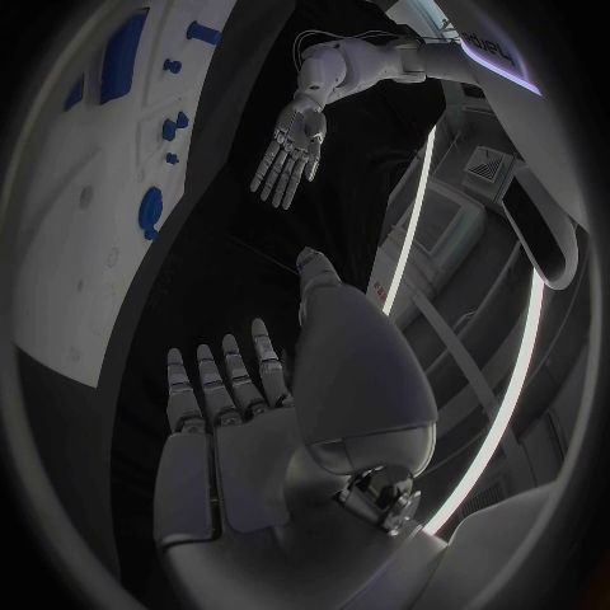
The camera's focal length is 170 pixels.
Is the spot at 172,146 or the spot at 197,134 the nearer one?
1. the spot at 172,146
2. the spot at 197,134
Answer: 1. the spot at 172,146
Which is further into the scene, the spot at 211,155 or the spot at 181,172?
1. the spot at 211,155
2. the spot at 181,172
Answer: 1. the spot at 211,155
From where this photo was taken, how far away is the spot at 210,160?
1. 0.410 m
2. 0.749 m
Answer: 1. 0.410 m
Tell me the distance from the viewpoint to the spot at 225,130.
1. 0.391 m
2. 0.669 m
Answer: 1. 0.391 m
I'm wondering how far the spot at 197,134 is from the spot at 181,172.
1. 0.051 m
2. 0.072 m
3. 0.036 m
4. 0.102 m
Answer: 2. 0.072 m
